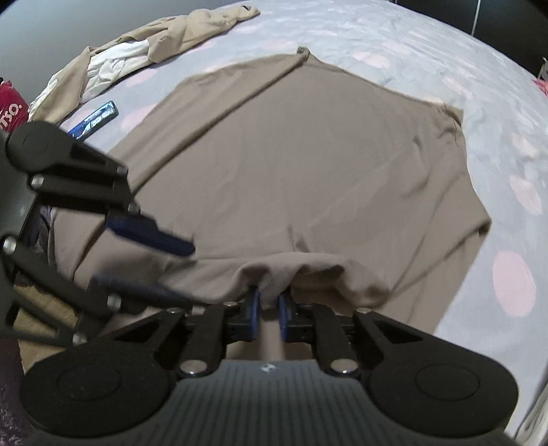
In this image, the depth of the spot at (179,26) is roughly 41.5 cm.
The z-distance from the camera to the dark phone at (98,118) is 33.4 cm.
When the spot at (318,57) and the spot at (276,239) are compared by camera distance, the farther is the spot at (318,57).
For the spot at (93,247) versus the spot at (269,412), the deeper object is the spot at (93,247).
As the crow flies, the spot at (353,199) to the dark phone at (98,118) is 42.0 cm.
